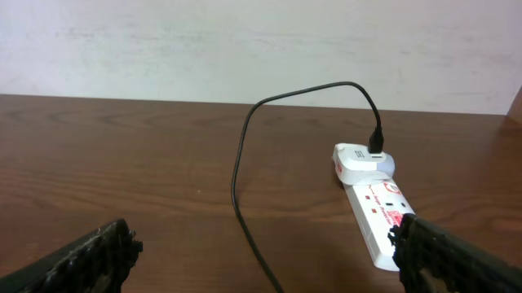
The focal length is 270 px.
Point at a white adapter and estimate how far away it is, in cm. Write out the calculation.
Position in the image: (364, 169)
Opposite edges: (354, 213), (401, 193)
Size in the image = √((401 - 354)² + (213 - 193)²) = 51 px
True size ≈ 6.2 cm
Depth = focal length · true size / size in the image = 270 · 6.2 / 51 = 32.8 cm
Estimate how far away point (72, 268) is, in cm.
6.5
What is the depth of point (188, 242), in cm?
28.7
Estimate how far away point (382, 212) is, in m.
0.292
